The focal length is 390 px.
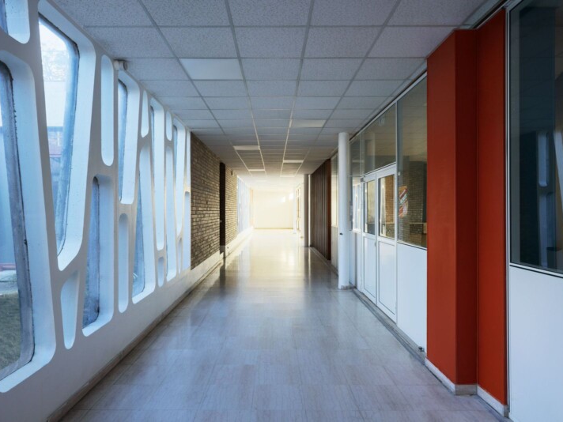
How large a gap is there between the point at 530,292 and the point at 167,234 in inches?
176

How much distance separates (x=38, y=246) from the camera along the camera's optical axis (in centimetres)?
253

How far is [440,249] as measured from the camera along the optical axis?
3.39 metres

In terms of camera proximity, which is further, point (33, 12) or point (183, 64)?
point (183, 64)

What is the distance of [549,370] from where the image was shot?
232 cm

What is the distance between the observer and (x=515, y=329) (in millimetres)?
2617

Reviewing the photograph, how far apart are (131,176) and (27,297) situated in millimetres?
1942

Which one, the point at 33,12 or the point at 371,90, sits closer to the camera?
the point at 33,12

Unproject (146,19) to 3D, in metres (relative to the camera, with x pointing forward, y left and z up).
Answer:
(2.93, 1.02, 1.45)

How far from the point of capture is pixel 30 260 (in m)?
2.53

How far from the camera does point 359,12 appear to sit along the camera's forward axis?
9.39 feet

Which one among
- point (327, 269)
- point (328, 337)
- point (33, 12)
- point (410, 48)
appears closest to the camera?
point (33, 12)

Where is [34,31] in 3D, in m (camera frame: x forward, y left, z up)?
(2.45, 1.57, 1.14)

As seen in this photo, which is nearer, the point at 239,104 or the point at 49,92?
the point at 49,92

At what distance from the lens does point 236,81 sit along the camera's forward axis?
427cm

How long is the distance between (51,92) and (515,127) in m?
3.28

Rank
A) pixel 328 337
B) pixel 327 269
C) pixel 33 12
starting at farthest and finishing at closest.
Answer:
pixel 327 269 > pixel 328 337 > pixel 33 12

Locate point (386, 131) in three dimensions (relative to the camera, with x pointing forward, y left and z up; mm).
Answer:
(5371, -1422, 1081)

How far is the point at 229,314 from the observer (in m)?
5.27

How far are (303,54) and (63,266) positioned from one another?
267 cm

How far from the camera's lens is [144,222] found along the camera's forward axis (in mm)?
4789

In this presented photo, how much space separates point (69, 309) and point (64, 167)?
1.11 metres

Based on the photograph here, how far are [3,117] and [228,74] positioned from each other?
2251 millimetres
